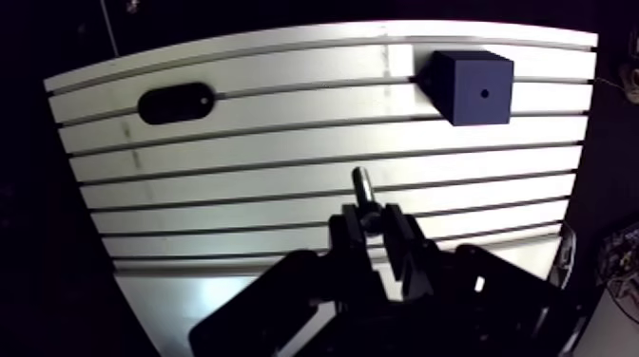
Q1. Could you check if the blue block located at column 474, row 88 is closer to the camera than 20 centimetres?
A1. No

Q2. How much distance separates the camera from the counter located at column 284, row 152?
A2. About 46.8 centimetres

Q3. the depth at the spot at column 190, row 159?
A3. About 47.4 centimetres

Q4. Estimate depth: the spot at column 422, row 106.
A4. About 43.5 centimetres

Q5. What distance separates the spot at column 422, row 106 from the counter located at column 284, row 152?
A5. About 18.5 centimetres

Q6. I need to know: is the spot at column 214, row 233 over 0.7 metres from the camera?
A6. No

